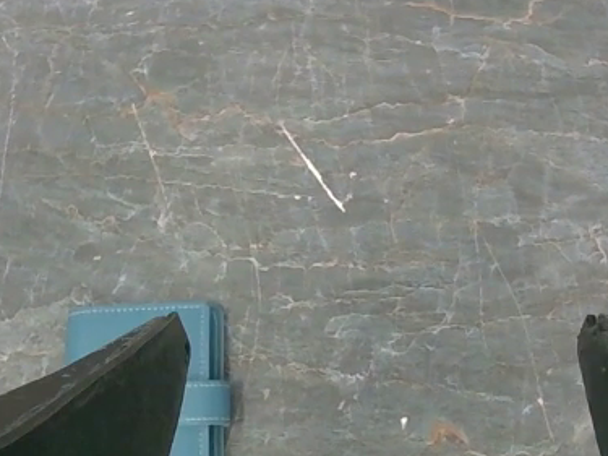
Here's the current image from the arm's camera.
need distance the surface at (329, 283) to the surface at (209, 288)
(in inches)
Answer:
2.6 inches.
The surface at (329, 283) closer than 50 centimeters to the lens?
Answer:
Yes.
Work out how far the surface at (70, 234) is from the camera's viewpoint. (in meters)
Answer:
0.406 meters.
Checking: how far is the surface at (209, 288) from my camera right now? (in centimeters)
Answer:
38.9 centimeters.
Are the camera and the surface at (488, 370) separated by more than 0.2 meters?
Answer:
Yes.
